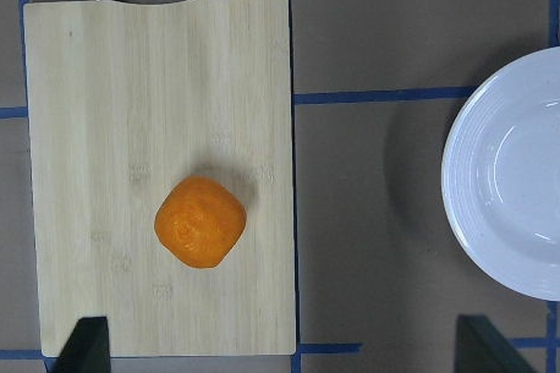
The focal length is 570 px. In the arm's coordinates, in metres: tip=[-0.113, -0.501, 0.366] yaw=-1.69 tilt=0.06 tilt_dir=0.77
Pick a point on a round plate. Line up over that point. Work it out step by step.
Round plate: at (532, 149)
Spot straight below the gripper: (264, 161)
Error right in the image ≈ 0.245 m
Error up in the image ≈ 0.009 m
Image right, in the arm's axes = (cos(yaw), sin(yaw)) = (cos(-1.69), sin(-1.69)) = (-0.119, -0.993)
Image up, in the arm's axes = (-sin(yaw), cos(yaw)) = (0.993, -0.119)
Move = error right × image right + error up × image up = 0.245 × (-0.119, -0.993) + 0.009 × (0.993, -0.119) = (-0.020, -0.244) m
Target = tip + move = (-0.113, -0.501) + (-0.020, -0.244) = (-0.133, -0.745) m
Length of the move = √((-0.020)² + (-0.244)²) = 0.245 m
Lined up before the move (within 0.02 m)? 0.245 ≥ 0.02, so no
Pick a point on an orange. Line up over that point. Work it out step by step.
Orange: at (201, 219)
Spot straight below the gripper: (264, 161)
Error right in the image ≈ -0.052 m
Error up in the image ≈ -0.038 m
Image right, in the arm's axes = (cos(yaw), sin(yaw)) = (cos(-1.69), sin(-1.69)) = (-0.119, -0.993)
Image up, in the arm's axes = (-sin(yaw), cos(yaw)) = (0.993, -0.119)
Move = error right × image right + error up × image up = -0.052 × (-0.119, -0.993) + (-0.038) × (0.993, -0.119) = (-0.032, 0.056) m
Target = tip + move = (-0.113, -0.501) + (-0.032, 0.056) = (-0.145, -0.445) m
Length of the move = √((-0.032)² + 0.056²) = 0.064 m
Lined up before the move (within 0.02 m)? 0.064 ≥ 0.02, so no
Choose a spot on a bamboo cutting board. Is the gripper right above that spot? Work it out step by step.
Bamboo cutting board: at (152, 94)
Spot straight below the gripper: (264, 161)
Error right in the image ≈ -0.102 m
Error up in the image ≈ 0.062 m
Image right, in the arm's axes = (cos(yaw), sin(yaw)) = (cos(-1.69), sin(-1.69)) = (-0.119, -0.993)
Image up, in the arm's axes = (-sin(yaw), cos(yaw)) = (0.993, -0.119)
Move = error right × image right + error up × image up = -0.102 × (-0.119, -0.993) + 0.062 × (0.993, -0.119) = (0.074, 0.094) m
Target = tip + move = (-0.113, -0.501) + (0.074, 0.094) = (-0.039, -0.407) m
Length of the move = √(0.074² + 0.094²) = 0.120 m
Lined up (within 0.02 m)? 0.120 ≥ 0.02, so no
